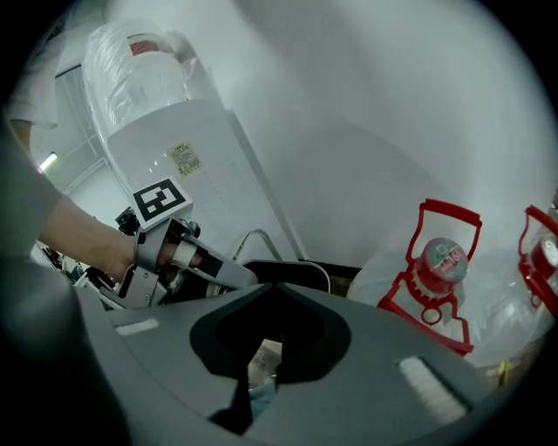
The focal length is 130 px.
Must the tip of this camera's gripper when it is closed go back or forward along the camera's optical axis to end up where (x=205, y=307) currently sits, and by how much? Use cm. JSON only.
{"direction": "back", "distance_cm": 4.4}

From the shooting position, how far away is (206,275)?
123 millimetres

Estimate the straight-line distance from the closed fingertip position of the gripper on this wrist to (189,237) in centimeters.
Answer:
9.9

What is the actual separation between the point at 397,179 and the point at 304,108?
24.8 centimetres

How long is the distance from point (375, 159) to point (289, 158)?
0.20 metres

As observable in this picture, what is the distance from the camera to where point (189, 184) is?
236 mm

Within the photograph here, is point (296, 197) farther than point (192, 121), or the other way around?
point (296, 197)

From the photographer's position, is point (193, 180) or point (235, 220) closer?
point (193, 180)

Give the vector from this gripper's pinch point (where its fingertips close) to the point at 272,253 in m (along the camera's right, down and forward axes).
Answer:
(-0.017, 0.064, 0.355)

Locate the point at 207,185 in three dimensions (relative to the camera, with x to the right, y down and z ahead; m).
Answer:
(-0.159, -0.079, 0.268)

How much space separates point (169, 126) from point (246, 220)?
0.29m

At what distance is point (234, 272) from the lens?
140mm

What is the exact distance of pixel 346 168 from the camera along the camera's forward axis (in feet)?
0.89

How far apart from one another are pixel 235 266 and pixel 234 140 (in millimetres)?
301

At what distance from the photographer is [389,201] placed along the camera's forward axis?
26.3 cm

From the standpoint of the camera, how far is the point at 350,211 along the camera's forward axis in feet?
1.12

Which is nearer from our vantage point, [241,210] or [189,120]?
[189,120]

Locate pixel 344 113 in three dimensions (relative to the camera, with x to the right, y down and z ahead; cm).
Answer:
(12.5, -20.4, 19.5)

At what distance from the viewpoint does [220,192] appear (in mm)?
296

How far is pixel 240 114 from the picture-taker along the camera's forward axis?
0.916 feet

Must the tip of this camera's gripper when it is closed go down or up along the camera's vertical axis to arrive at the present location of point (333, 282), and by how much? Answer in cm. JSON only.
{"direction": "down", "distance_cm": 25.9}

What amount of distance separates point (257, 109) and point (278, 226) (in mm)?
360

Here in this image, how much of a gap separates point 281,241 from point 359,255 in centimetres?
30.2

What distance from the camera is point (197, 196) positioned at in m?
0.26

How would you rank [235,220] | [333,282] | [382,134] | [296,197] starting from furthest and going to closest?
[333,282]
[296,197]
[235,220]
[382,134]

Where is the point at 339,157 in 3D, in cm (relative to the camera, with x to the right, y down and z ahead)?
(13.3, -14.0, 26.1)

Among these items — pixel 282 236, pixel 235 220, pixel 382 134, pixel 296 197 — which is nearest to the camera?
pixel 382 134
